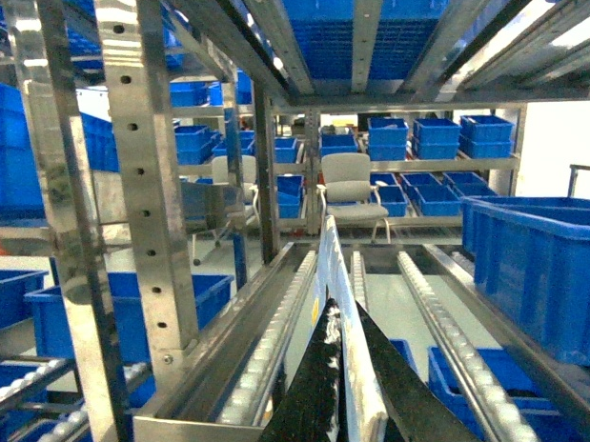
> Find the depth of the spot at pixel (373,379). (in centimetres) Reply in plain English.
From the look of it, the spot at pixel (373,379) is 6.9 cm from the camera.
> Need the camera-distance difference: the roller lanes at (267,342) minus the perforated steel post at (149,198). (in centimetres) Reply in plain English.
Along the optical axis, the roller lanes at (267,342) are offset behind the perforated steel post at (149,198) by 16.0 cm.
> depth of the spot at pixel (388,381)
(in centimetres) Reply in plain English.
The depth at the spot at pixel (388,381) is 6.7 cm.
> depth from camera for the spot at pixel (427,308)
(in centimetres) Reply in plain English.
The picture puts the spot at pixel (427,308) at a depth of 75.0 cm.
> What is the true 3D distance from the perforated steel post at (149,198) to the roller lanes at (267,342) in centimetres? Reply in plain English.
The roller lanes at (267,342) lie at a distance from the perforated steel post at (149,198) of about 30.4 cm.
